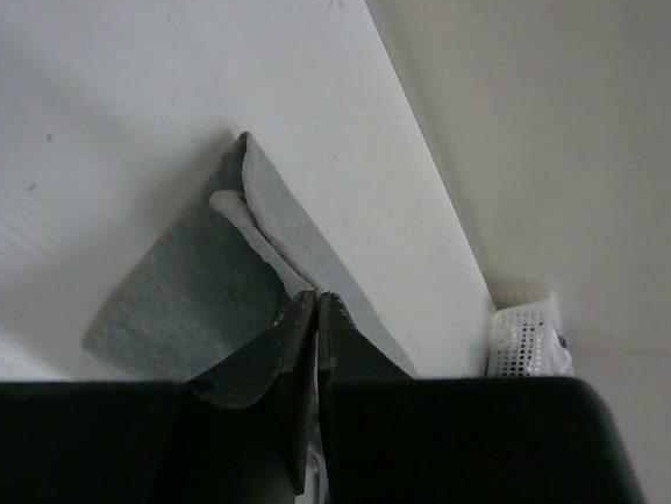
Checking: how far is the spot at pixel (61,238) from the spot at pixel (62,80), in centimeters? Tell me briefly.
distance from the spot at pixel (61,238) to the spot at pixel (62,80) is roughly 7.2 cm
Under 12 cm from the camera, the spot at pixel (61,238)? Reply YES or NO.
NO
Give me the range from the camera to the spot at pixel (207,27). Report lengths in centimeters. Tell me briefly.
In camera coordinates, the spot at pixel (207,27) has a depth of 27.9 cm.
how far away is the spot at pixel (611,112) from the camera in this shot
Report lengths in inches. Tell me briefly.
Along the camera's viewing axis, the spot at pixel (611,112) is 19.8 in out.
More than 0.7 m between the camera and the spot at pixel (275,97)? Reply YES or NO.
NO
